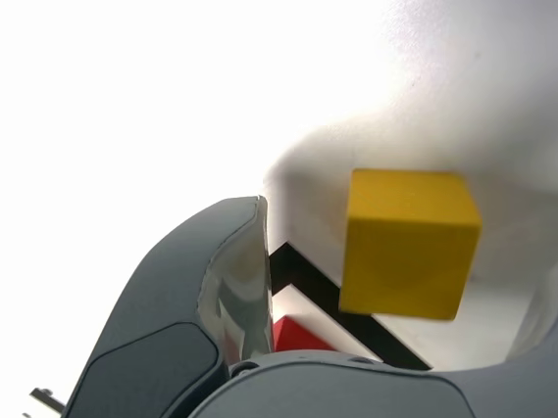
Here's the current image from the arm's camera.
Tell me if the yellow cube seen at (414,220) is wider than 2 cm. Yes
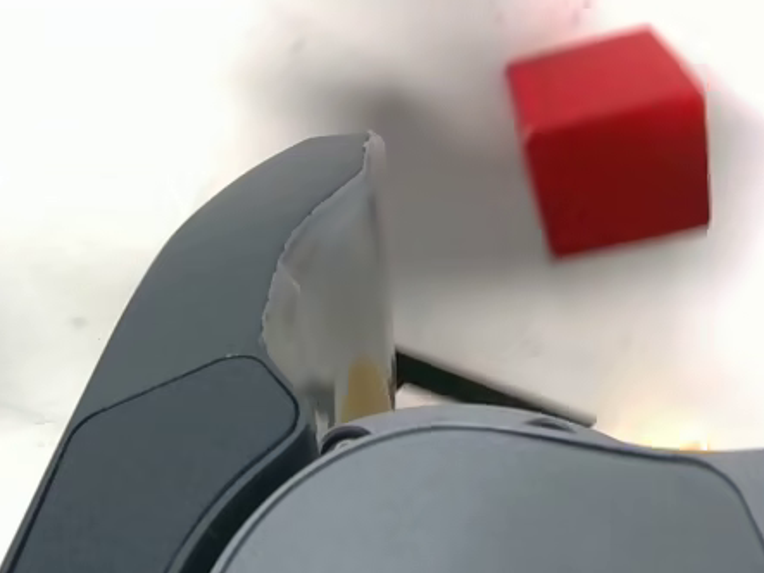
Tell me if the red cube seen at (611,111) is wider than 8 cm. No
